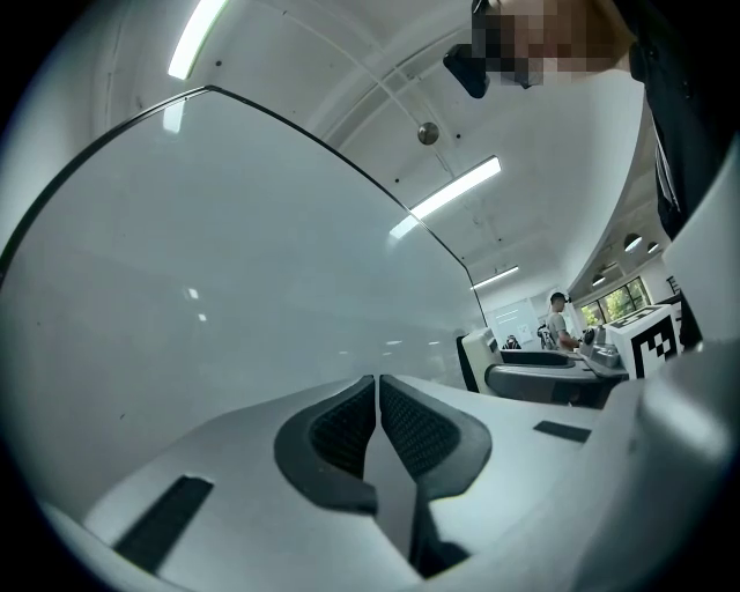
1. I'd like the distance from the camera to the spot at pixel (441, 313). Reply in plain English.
Looks like 1.3 feet.
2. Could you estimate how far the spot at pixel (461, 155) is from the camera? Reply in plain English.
Roughly 6.1 feet from the viewpoint.
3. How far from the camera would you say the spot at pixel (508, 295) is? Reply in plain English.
Maybe 13.9 feet.
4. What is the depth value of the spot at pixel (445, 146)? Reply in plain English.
Depth: 5.7 feet.
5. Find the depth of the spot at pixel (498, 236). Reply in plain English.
Roughly 11.3 feet.
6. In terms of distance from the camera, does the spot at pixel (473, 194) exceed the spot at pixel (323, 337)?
Yes.
